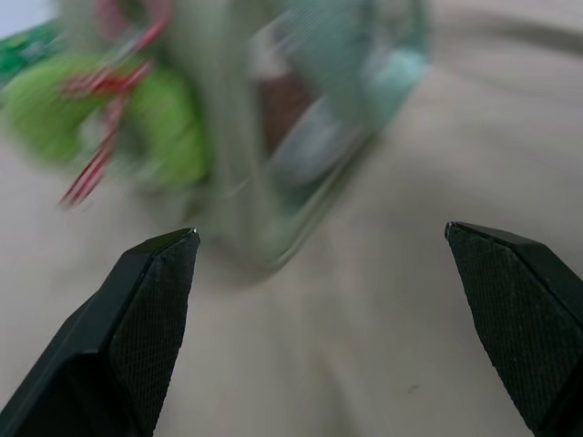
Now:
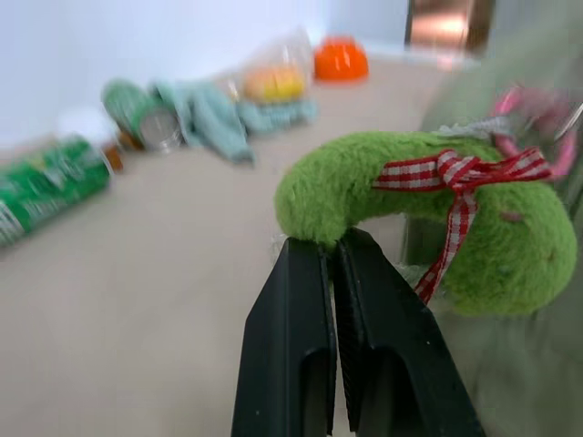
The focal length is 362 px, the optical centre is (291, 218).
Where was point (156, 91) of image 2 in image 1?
out of view
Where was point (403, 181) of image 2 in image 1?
moved
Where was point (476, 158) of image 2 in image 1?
moved
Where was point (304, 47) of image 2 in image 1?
out of view
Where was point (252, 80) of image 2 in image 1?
out of view
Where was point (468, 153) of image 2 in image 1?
moved
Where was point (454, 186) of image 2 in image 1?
moved
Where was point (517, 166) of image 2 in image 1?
moved
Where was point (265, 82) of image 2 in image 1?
out of view
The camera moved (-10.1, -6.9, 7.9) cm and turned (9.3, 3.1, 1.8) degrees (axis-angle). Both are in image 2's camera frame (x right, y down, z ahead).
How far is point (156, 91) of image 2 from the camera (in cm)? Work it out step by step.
Match in image 1: out of view, so can't triangulate
Depth by eye ≈ 43.5 cm
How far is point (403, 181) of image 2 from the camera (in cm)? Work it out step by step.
Match in image 1: it moved, so can't triangulate
Depth by eye ≈ 8.2 cm
